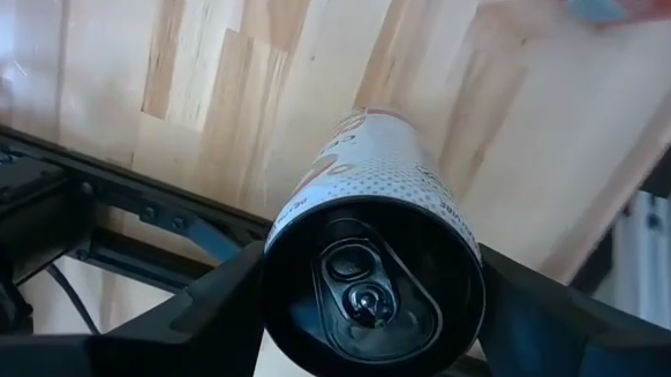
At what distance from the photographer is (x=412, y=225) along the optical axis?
0.09 m

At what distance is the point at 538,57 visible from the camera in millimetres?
218

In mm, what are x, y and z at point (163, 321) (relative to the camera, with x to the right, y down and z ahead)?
(-28, 22, 60)

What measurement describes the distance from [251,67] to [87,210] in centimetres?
14.8

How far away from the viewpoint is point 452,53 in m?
0.22

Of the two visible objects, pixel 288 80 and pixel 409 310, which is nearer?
pixel 409 310

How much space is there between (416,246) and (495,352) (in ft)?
0.10

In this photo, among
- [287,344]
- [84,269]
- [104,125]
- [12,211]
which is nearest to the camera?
[287,344]

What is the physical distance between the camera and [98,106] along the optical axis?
0.25 meters

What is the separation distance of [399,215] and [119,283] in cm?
29.1

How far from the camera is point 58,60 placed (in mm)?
237

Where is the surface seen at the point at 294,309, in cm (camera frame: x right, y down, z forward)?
(-1.1, 3.1, 9.5)

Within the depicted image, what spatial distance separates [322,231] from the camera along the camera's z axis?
0.304ft

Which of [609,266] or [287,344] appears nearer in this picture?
[287,344]

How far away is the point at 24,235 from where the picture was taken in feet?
0.68

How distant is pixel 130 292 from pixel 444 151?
0.879 ft

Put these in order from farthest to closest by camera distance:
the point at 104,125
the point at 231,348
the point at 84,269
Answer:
the point at 84,269 > the point at 104,125 > the point at 231,348

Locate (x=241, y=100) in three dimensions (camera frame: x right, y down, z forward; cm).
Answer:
(-6.0, -5.6, 23.9)

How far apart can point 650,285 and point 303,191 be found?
23.2 centimetres

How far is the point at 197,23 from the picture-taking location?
22.4 cm

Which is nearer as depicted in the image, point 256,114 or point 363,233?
point 363,233

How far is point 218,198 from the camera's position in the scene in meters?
0.27

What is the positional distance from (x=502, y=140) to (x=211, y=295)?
0.22 metres
